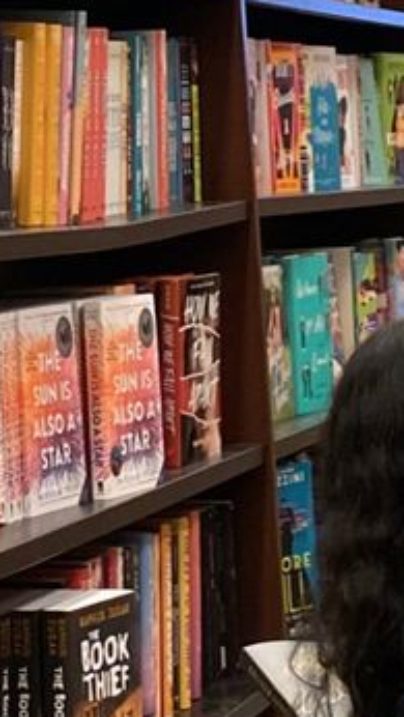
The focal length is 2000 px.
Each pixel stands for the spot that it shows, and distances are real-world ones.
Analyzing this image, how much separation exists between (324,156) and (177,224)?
2.36 ft

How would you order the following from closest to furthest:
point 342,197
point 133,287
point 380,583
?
point 380,583 → point 133,287 → point 342,197

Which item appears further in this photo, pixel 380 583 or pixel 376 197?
pixel 376 197

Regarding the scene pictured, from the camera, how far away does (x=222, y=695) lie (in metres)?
2.72

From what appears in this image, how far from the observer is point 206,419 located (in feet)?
8.80

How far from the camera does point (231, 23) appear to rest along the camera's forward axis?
273cm

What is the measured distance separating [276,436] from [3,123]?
827mm

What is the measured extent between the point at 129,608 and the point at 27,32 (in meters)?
0.68

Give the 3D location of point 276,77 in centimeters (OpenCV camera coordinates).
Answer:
(11, -43, 302)

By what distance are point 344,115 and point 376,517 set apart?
1738mm

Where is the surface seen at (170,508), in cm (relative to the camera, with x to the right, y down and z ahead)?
(-4, 20, 272)

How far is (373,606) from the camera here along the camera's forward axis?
1.65 meters

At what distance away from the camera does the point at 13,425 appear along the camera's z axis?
221 centimetres

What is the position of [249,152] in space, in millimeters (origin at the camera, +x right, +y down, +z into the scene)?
(65, -283, 2738)

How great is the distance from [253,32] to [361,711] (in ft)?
6.47

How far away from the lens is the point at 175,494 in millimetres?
2506

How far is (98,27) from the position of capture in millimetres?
2561

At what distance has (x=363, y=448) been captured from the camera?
5.46 ft

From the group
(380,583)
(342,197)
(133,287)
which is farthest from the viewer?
(342,197)

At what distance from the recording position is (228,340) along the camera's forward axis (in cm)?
278

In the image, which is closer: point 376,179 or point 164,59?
point 164,59

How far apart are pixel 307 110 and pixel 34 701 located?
1.26m
